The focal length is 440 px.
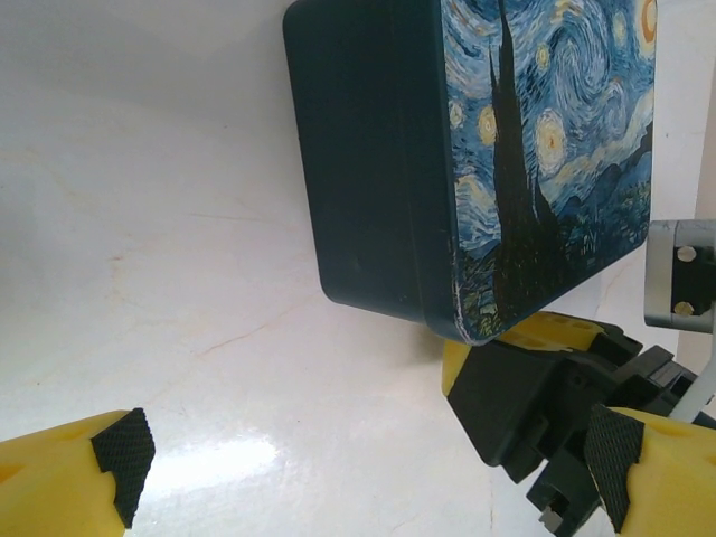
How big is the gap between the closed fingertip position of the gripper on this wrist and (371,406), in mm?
129

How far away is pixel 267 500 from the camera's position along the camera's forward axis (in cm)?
18.4

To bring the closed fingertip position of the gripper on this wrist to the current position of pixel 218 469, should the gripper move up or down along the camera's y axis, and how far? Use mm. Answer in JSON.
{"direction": "down", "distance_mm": 43}

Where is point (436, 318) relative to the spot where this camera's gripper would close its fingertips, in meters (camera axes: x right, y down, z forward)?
(0.021, -0.020, 0.036)

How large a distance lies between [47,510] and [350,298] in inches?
4.59

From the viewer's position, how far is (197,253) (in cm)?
15.5

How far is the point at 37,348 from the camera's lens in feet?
0.42

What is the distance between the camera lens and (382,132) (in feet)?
0.43

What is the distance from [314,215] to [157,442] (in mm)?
100

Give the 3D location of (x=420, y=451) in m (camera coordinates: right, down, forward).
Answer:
(0.034, 0.103, 0.246)

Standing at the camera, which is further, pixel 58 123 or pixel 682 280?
pixel 682 280

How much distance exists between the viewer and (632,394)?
16.8 centimetres

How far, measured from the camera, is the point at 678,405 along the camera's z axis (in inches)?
5.99

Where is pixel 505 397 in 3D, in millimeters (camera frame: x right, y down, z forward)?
(60, 53, 178)

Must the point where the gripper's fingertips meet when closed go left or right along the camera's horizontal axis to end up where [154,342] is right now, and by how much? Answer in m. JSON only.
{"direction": "left", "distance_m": 0.071}

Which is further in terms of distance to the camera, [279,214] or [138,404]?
[279,214]

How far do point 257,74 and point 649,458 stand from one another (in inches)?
6.40

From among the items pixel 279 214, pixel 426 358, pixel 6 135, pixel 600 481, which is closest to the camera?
pixel 600 481

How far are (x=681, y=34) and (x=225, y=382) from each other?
1.875 ft

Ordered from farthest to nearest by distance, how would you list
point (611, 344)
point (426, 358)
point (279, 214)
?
point (426, 358) > point (611, 344) > point (279, 214)

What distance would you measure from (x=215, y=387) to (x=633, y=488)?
0.13 meters

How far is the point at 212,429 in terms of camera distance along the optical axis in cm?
16.5

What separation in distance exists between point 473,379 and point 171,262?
0.427 feet

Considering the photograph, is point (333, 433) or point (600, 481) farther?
point (333, 433)

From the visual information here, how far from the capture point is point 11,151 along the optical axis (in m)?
0.12

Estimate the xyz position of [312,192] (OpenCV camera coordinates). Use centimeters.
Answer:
(-1.8, -2.9, 17.4)

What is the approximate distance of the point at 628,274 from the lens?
16.87 inches
